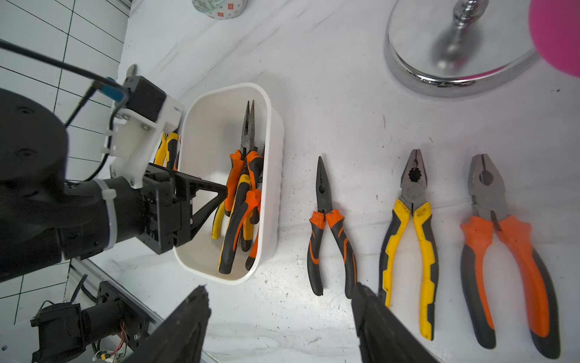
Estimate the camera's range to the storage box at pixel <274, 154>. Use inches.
10.4 in.
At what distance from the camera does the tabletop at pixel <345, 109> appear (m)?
0.272 m.
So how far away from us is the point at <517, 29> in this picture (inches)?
7.4 in.
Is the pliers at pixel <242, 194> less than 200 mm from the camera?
No.
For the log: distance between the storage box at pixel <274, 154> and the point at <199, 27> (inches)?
14.6 in.
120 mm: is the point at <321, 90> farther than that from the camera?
Yes.
